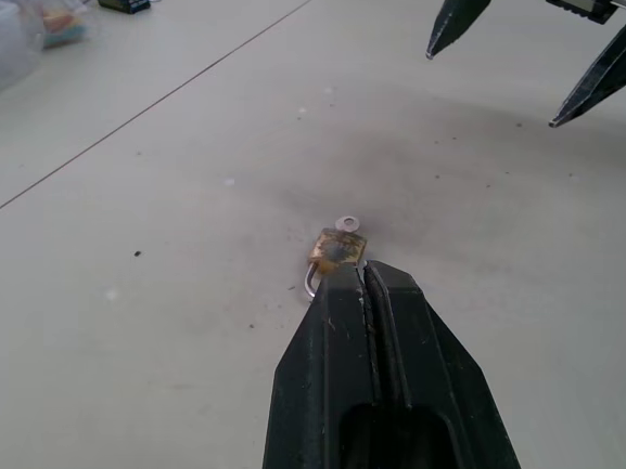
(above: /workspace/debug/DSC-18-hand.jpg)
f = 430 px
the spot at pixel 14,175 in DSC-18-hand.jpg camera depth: 25.6 centimeters
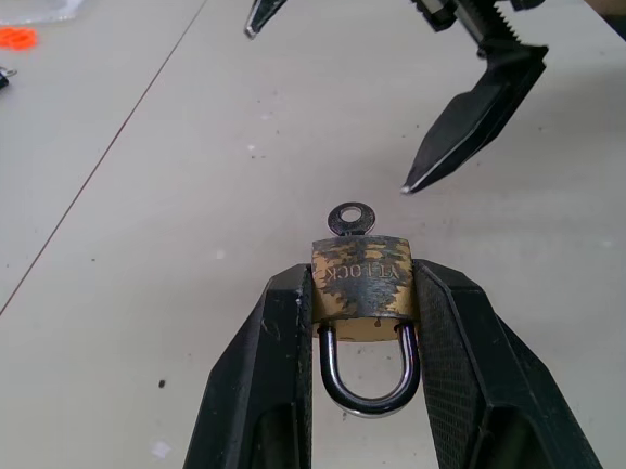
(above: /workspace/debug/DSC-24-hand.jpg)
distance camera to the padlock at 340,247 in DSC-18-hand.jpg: 21.0 centimeters
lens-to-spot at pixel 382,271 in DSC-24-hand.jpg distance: 9.2 centimeters
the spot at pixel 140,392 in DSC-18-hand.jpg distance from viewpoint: 16.6 centimeters
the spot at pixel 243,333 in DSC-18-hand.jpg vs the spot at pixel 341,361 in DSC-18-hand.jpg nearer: the spot at pixel 341,361 in DSC-18-hand.jpg
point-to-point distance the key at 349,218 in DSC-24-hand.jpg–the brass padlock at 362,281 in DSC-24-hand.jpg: 3.0 centimeters
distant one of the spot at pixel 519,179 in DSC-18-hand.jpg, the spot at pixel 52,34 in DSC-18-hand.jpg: the spot at pixel 52,34 in DSC-18-hand.jpg
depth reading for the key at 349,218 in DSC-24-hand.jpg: 11.7 centimeters
